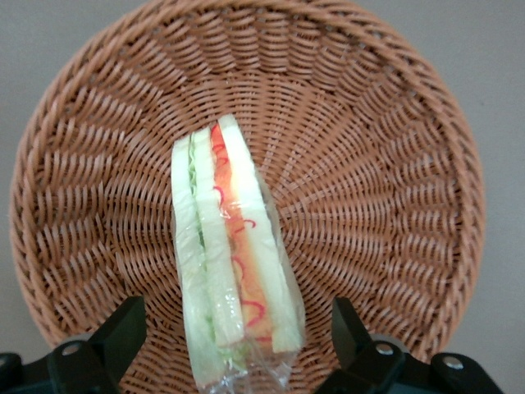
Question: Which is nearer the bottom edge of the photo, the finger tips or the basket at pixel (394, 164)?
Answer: The finger tips.

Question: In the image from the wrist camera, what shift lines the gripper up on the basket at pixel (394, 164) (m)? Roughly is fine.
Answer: Right by 0.11 m / up by 0.07 m.

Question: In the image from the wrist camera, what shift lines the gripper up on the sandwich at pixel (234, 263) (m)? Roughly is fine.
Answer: Left by 0.00 m / up by 0.03 m.

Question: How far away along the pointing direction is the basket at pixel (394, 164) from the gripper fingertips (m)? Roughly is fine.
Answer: 0.08 m.

